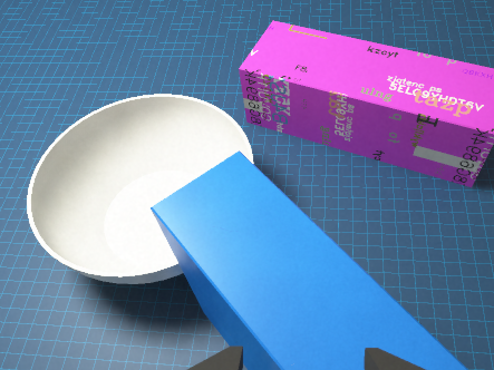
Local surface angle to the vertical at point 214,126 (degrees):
19 degrees
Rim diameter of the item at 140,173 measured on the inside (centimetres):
13.8 cm
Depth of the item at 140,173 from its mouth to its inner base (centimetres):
4.9 cm
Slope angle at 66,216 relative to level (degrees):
57 degrees
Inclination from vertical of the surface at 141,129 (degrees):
28 degrees
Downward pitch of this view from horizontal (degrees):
53 degrees
